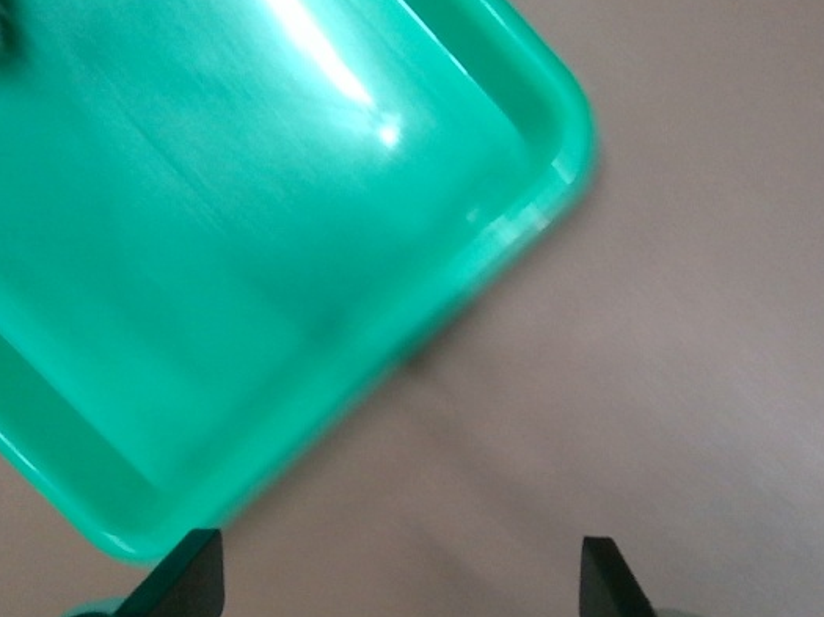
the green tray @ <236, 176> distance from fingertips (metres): 0.159
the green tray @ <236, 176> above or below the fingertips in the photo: above
